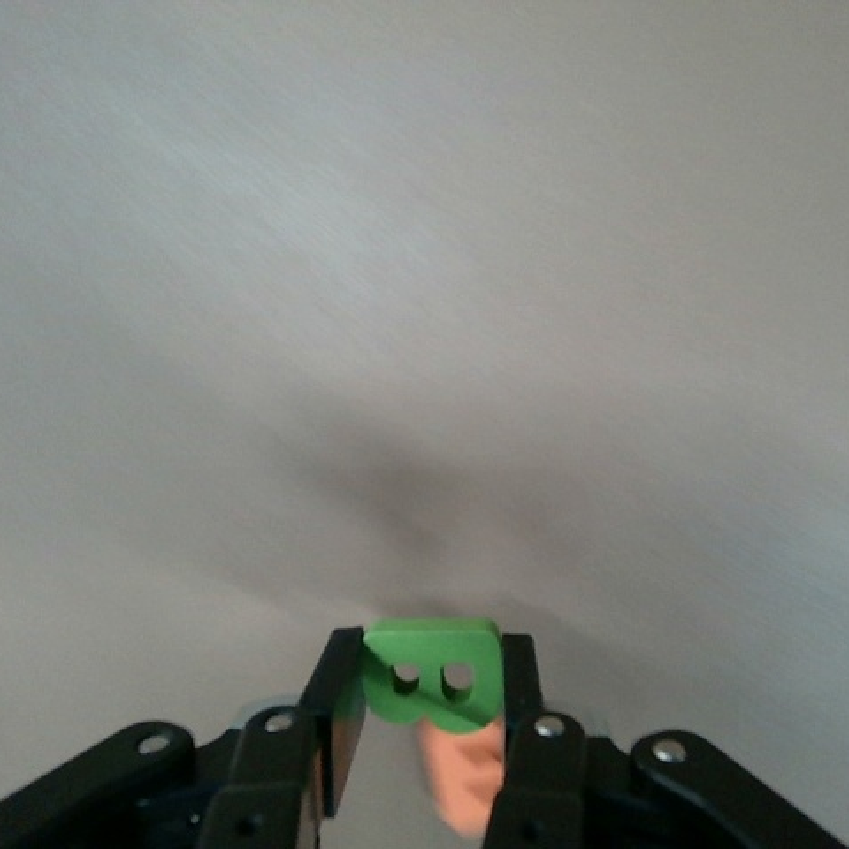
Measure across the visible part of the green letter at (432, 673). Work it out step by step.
Physical span ≈ 2.2 cm
Edge pixels: (432, 619), (432, 722)
Span in pixels = 722 - 619 = 103 px
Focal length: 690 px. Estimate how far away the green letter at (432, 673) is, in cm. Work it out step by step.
Distance from the camera = focal length · physical span / span in pixels = 690 · 2.2 / 103 = 14.7 cm
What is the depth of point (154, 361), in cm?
18.1
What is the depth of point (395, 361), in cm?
18.1
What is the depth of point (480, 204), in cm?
17.7
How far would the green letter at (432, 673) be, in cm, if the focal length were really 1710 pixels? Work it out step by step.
Distance from the camera = focal length · physical span / span in pixels = 1710 · 2.2 / 103 = 36.5 cm
